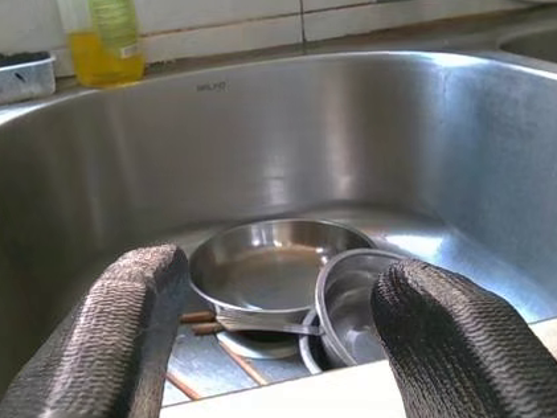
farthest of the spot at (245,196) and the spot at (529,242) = The spot at (245,196).
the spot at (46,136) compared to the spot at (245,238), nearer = The spot at (46,136).
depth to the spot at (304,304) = 0.506 metres.
